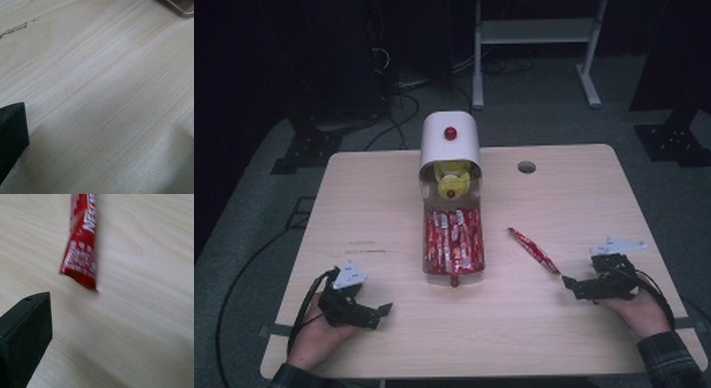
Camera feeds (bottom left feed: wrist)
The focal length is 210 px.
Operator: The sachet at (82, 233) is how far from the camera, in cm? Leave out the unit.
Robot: 12.8
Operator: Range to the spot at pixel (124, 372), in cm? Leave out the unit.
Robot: 10.9
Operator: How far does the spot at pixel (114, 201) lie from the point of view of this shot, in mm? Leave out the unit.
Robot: 164
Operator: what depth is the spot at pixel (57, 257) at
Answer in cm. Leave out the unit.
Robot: 14.5
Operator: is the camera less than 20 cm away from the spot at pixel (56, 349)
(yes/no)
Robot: yes
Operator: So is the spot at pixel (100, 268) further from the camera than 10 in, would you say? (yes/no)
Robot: no
